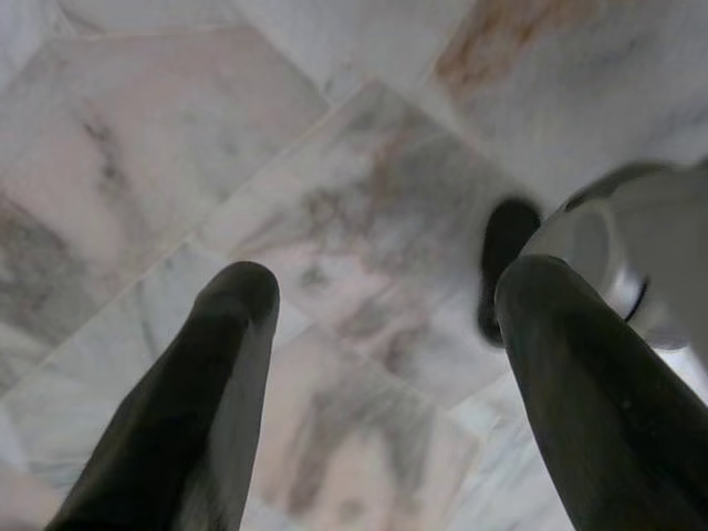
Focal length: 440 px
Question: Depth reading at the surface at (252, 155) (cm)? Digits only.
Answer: 58.6

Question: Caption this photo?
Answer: Two dark gripper fingers reach over a veined marble tile floor, with a rounded grey object at the right.

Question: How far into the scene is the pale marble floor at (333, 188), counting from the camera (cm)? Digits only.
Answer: 58.3

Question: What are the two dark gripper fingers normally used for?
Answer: Gripping and holding objects

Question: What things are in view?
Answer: Two dark gripper fingers, a marble tile floor, a rounded grey object and a small black oblong shape beside it are in view.

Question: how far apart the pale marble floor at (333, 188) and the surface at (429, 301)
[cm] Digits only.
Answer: 19.9

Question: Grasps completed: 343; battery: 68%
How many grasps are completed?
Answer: 343 grasps have been completed.

